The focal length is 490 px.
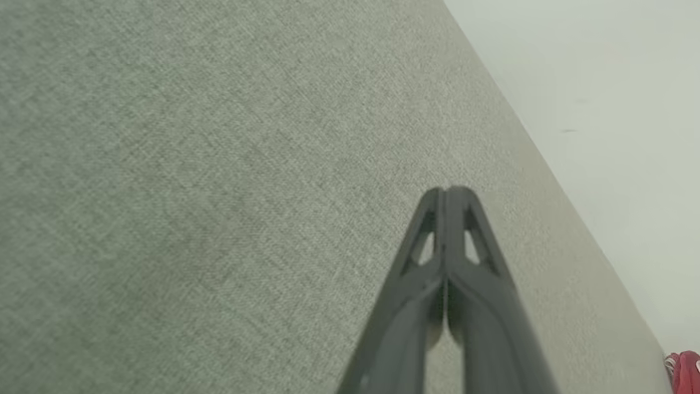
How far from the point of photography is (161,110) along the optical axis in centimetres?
16.9

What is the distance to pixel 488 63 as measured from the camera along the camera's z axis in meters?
0.61

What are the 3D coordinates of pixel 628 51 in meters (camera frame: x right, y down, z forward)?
(0.345, -0.183, 0.545)

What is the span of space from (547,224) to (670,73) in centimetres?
33.6

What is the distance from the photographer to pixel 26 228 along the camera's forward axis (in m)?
0.14

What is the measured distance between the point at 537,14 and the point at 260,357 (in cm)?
54.4

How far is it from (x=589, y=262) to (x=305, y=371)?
371 mm

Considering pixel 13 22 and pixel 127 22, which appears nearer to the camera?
pixel 13 22

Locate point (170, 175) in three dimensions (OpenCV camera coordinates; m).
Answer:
(-0.056, -0.007, 0.164)

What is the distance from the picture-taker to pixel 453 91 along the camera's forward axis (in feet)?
1.12

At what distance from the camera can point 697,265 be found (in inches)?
27.03

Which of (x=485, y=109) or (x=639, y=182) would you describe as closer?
(x=485, y=109)

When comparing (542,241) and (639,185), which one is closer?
(542,241)

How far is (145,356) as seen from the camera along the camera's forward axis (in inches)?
5.67

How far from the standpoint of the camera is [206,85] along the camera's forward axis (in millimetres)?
184

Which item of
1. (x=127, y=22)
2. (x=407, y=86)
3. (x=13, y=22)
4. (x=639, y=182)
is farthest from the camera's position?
(x=639, y=182)

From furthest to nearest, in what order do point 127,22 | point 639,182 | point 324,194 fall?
point 639,182 > point 324,194 > point 127,22

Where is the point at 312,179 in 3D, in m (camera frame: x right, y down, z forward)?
(-0.014, -0.007, 0.203)

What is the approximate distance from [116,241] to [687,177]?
2.351 ft

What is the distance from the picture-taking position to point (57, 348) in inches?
5.21

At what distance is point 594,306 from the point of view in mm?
400

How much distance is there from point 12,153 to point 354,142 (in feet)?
0.42

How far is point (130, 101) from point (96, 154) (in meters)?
0.02
